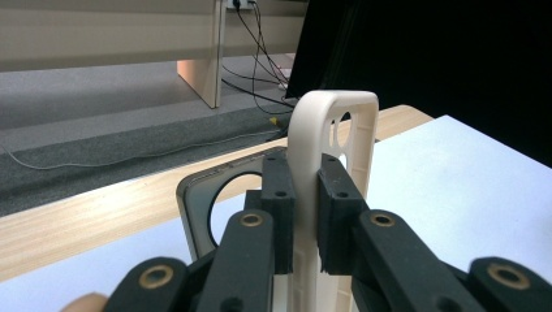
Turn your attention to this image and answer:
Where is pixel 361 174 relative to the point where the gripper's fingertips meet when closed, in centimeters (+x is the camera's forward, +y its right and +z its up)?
(7.0, 4.6, -0.5)

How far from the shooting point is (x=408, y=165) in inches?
17.84

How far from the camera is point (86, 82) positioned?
1.804 m

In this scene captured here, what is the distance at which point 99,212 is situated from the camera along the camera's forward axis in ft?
1.027

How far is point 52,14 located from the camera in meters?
1.093

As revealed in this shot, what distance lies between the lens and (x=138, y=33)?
130.0cm

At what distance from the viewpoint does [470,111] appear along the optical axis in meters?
1.032

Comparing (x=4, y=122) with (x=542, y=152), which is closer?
(x=542, y=152)

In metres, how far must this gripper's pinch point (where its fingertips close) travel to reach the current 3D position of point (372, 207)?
0.281

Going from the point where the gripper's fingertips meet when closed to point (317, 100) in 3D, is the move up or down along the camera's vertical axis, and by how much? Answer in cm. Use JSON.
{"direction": "up", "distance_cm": 2.6}

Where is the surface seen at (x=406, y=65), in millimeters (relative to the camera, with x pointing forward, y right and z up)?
(1197, 558, 387)

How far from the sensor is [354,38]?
4.441 feet

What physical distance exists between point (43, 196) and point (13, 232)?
104.2cm

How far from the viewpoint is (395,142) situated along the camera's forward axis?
1.656 ft

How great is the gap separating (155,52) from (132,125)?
0.413 meters

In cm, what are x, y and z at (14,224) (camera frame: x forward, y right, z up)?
(28.6, -26.6, -7.0)

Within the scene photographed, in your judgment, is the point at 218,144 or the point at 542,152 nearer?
the point at 542,152

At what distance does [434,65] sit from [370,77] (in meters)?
0.309

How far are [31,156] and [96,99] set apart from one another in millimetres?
546

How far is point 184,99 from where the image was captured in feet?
5.972

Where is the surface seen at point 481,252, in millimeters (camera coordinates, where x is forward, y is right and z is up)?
(334, 245, -115)

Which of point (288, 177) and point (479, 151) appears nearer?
point (288, 177)

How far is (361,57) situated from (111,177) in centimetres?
128.1

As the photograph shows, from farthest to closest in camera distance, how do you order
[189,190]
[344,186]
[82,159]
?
[82,159] > [189,190] > [344,186]

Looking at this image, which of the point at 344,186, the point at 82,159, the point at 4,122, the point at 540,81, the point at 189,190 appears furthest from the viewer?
the point at 4,122

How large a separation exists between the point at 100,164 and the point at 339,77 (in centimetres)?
121.7

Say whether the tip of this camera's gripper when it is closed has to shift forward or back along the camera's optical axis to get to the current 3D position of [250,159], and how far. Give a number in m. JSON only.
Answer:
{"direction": "forward", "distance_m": 0.055}
